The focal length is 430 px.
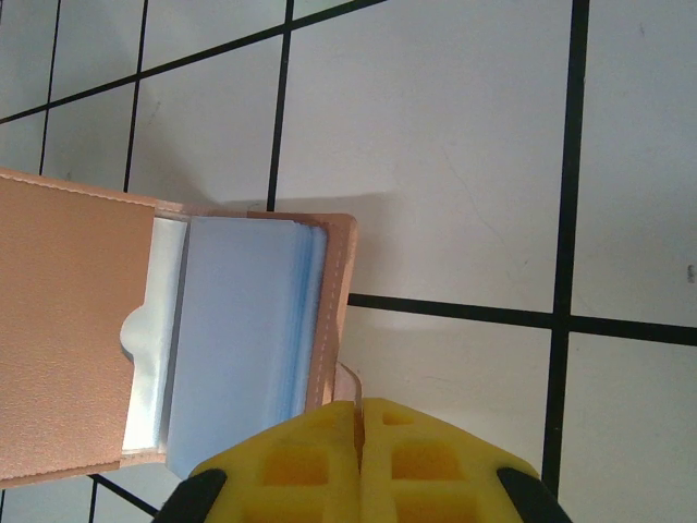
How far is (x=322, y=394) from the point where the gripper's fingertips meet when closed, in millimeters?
30

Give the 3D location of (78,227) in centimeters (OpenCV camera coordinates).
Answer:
(-8.8, -1.3, 14.0)

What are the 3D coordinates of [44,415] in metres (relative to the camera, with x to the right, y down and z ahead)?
(-0.098, 0.048, 0.137)

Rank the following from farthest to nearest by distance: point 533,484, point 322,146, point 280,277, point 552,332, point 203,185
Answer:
1. point 203,185
2. point 322,146
3. point 280,277
4. point 552,332
5. point 533,484

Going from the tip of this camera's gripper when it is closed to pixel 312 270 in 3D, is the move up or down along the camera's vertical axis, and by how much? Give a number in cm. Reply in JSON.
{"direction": "up", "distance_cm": 3.3}

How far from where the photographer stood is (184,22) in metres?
0.198

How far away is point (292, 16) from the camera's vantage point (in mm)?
161

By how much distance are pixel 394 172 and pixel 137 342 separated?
110 millimetres

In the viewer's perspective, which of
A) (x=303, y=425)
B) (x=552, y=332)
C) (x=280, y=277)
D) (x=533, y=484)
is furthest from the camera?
(x=280, y=277)

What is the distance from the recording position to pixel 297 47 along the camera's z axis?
0.159m

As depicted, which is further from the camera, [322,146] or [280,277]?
[322,146]

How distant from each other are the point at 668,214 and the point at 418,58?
81 millimetres

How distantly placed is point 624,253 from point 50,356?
167 millimetres

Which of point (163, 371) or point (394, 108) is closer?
point (394, 108)

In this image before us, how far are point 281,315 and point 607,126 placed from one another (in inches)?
3.82

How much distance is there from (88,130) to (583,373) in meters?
0.265

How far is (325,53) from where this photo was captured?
5.96 inches

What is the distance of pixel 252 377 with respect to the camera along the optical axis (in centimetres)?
13.1

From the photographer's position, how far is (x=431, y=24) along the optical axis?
130 mm

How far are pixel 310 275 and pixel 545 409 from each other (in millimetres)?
71

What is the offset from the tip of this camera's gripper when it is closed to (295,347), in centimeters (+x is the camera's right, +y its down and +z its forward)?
(-1.7, -1.1, 3.2)

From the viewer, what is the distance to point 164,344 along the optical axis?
16.2cm

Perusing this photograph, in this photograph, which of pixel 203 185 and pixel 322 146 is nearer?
pixel 322 146

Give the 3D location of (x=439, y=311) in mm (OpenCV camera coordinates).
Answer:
(26, 13, 122)

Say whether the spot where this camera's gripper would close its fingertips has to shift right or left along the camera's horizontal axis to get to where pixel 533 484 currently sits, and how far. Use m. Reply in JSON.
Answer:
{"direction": "right", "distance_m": 0.023}

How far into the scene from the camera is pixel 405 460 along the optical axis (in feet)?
0.232

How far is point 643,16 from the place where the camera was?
0.329ft
